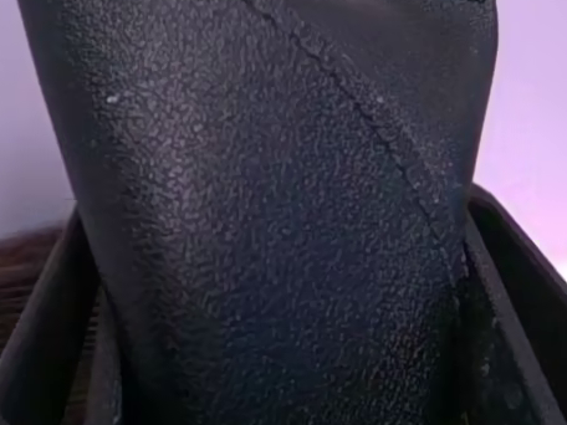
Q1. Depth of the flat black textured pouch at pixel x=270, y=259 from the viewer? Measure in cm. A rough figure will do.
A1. 9 centimeters

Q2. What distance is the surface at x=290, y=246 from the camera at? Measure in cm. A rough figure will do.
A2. 9 centimeters

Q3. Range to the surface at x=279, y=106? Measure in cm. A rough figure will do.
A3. 9 centimeters

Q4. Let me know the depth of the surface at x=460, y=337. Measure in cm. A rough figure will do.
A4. 10 centimeters

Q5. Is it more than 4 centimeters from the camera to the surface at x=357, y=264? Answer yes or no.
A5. Yes

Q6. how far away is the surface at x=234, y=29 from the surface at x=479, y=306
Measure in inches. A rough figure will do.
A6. 2 inches

